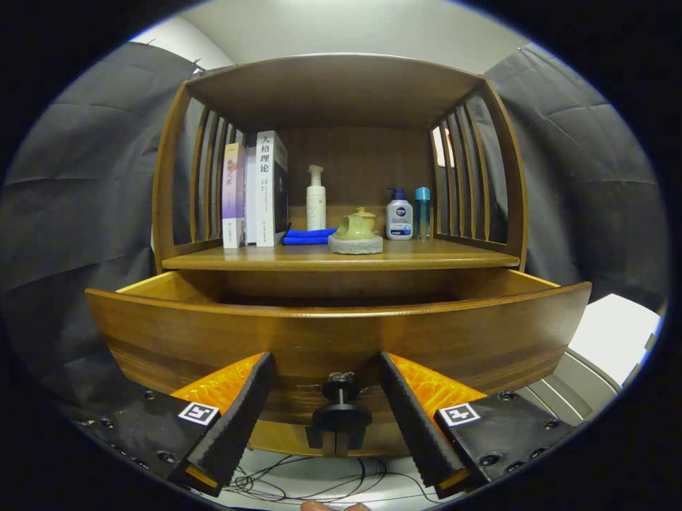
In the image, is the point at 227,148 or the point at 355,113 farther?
the point at 355,113

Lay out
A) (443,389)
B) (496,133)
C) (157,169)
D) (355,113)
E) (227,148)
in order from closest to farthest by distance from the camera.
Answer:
1. (443,389)
2. (157,169)
3. (496,133)
4. (227,148)
5. (355,113)

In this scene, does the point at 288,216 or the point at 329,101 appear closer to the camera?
the point at 329,101

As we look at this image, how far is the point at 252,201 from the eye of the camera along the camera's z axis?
419 mm

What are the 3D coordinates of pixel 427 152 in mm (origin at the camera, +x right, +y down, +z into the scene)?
(247, -337, 573)

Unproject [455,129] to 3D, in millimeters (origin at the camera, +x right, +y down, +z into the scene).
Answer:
(267, -340, 418)

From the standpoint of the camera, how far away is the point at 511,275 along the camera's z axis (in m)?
0.26

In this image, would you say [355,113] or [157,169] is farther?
[355,113]

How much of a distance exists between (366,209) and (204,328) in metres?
0.53

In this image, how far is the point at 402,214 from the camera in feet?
1.69

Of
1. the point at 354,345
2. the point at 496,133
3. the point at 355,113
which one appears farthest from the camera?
the point at 355,113

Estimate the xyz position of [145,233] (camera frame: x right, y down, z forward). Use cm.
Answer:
(-74.4, -11.0, 65.3)

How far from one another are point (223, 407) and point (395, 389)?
0.09m

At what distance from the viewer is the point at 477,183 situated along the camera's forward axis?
1.257 feet

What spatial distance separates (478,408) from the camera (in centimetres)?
6.0

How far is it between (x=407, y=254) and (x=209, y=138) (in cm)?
46.0

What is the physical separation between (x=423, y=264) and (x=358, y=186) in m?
0.39

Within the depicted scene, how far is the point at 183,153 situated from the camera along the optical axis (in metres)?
0.66

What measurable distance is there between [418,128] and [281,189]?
435 mm

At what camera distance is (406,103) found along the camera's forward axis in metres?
0.41

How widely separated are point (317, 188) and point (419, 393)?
1.596 feet

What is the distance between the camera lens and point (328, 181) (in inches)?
23.17

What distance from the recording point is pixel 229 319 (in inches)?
5.37
